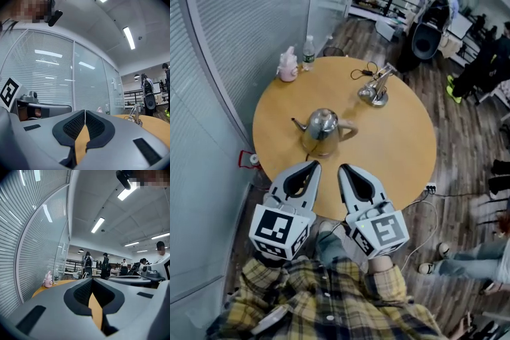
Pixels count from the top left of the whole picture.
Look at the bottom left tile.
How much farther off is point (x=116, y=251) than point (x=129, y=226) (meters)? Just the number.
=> 2.28
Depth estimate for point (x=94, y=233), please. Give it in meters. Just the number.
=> 3.92
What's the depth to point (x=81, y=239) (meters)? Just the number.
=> 3.70
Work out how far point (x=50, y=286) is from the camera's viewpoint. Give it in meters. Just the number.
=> 0.52
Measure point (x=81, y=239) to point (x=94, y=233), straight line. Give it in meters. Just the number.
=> 1.25
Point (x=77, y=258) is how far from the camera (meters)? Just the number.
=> 5.50
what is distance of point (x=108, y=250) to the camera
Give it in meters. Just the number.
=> 4.24
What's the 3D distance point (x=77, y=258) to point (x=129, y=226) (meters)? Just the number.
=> 5.46
